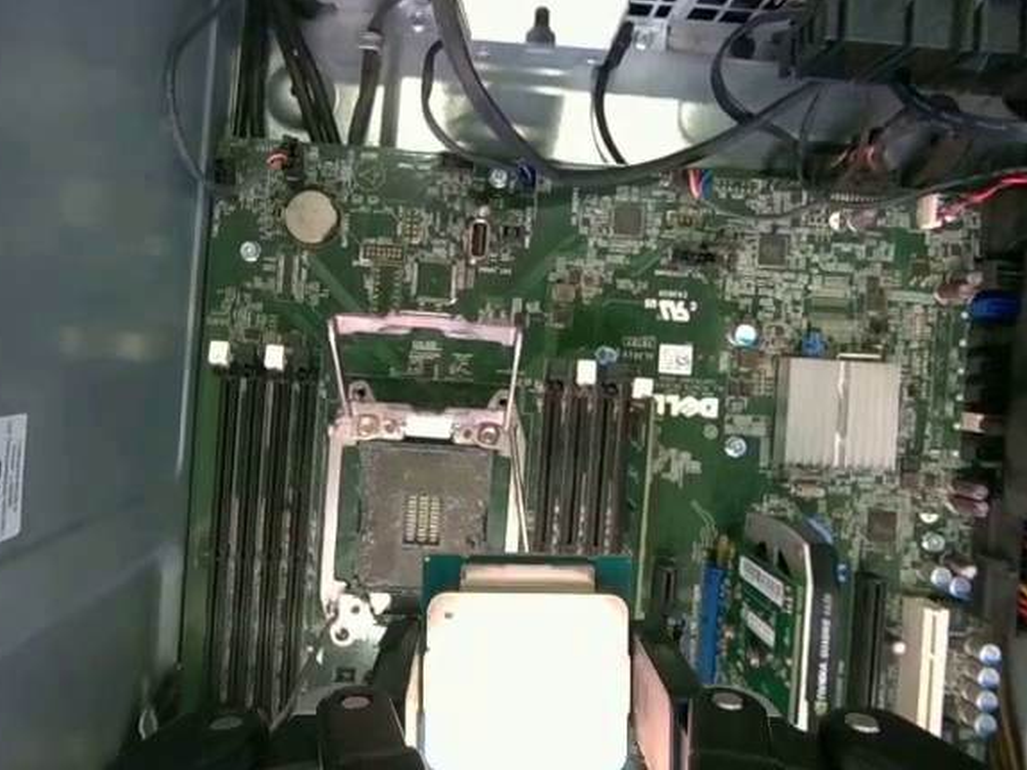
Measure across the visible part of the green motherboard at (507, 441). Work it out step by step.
Actual span ≈ 30.1 cm
Opposite edges: (198, 423), (954, 468)
Apparent span = √((954 − 198)² + (468 − 423)²) = 757 px
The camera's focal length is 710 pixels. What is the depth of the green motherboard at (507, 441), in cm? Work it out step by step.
Distance = focal length × actual span ÷ apparent span = 710 × 30.1 ÷ 757 = 28.2 cm
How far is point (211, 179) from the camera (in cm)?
27.3
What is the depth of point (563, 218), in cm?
28.0
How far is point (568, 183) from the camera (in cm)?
26.6
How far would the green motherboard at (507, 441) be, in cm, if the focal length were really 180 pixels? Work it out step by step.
Distance = focal length × actual span ÷ apparent span = 180 × 30.1 ÷ 757 = 7.2 cm
